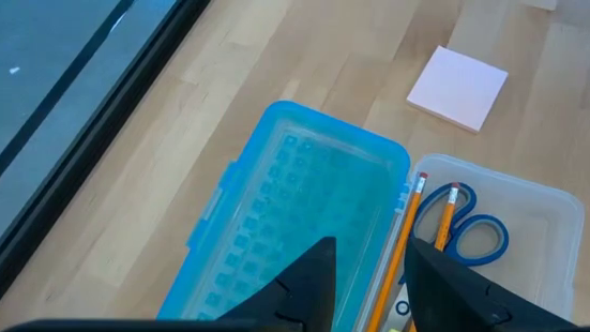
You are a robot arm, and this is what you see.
Across the image, toward the blue-handled scissors near (x=462, y=226), which way does the orange pencil near (x=372, y=328) need to go? Left or right?
(A) right
(B) left
Answer:
A
robot gripper, avoid the orange pencil near (x=372, y=328): which vertical image direction?
(A) up
(B) down
Answer:
A
The orange pencil near (x=372, y=328) doesn't move. Which direction in the frame, up or down, does the blue-handled scissors near (x=462, y=226) have to travel to reach it?
(A) up
(B) down
Answer:
B
